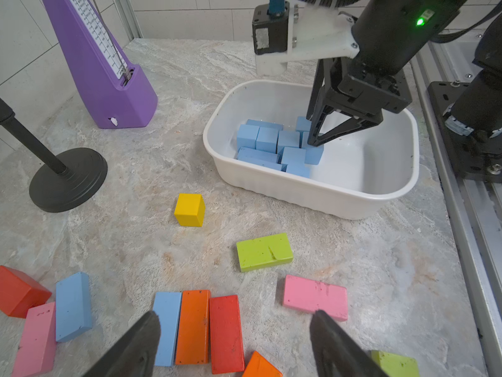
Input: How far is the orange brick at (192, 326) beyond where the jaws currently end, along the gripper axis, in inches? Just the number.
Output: 2.6
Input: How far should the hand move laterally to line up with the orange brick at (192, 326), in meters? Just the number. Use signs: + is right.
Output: -0.041
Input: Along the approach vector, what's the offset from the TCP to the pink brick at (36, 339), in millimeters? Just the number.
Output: 64
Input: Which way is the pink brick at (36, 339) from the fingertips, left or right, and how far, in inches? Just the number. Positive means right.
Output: -7.8
